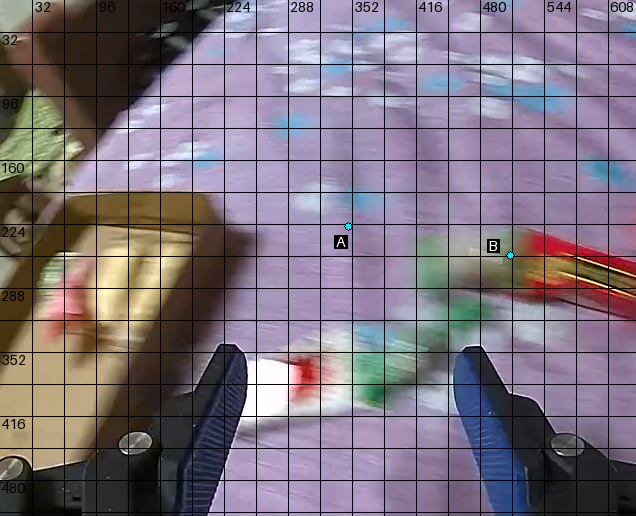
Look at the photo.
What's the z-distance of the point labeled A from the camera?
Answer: 25.6cm.
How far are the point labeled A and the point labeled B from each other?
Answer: 9.7cm.
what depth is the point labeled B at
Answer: 18.9cm.
